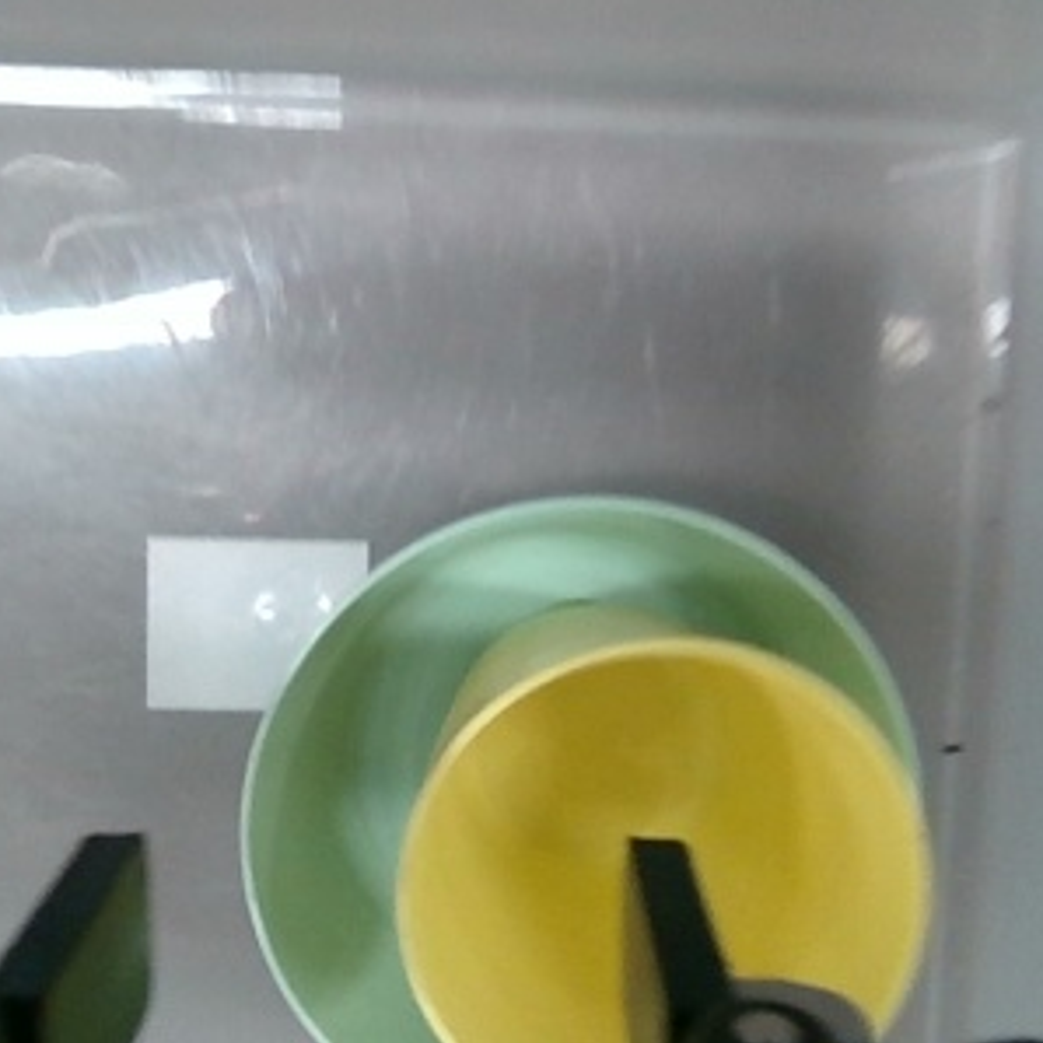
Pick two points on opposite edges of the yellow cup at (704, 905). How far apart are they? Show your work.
Physical size ~ 7.8 cm
Edges: (416, 809), (911, 974)
Size in the image = sqrt((911 - 416)**2 + (974 - 809)**2) = 522 px
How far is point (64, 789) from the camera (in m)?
0.282
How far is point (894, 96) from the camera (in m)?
0.272
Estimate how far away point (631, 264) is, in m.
0.278
